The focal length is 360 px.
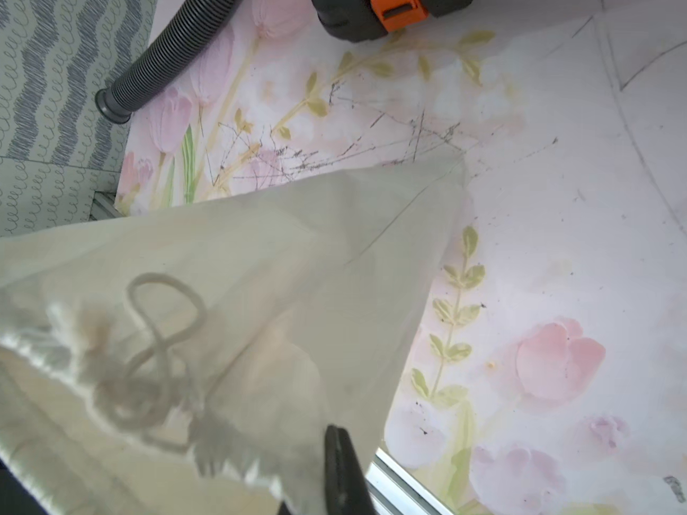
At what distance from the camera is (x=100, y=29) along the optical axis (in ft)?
1.703

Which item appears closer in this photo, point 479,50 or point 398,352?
point 398,352

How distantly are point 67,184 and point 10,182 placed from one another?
76 mm

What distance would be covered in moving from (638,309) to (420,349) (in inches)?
6.65

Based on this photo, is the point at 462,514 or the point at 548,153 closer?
the point at 548,153

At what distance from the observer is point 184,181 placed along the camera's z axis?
1.661ft

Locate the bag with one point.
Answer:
(230, 295)

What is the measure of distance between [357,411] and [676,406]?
0.911ft

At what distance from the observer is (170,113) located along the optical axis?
1.682 feet

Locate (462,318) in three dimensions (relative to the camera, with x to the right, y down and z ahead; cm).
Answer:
(10.7, 5.2, 33.5)

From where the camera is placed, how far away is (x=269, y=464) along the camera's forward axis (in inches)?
3.31

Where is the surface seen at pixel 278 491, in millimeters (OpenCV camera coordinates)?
(-15, 48, 78)

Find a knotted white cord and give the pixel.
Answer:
[165,322]

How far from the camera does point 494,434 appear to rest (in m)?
0.328

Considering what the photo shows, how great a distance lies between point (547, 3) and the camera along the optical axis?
0.288 meters

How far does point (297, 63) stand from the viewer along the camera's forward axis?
40.2 cm

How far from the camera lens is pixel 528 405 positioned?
31.4cm

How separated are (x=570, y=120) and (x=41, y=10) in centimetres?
65.5

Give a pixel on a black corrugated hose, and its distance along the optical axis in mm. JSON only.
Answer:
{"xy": [176, 42], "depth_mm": 443}

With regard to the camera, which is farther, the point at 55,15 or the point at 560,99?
the point at 55,15
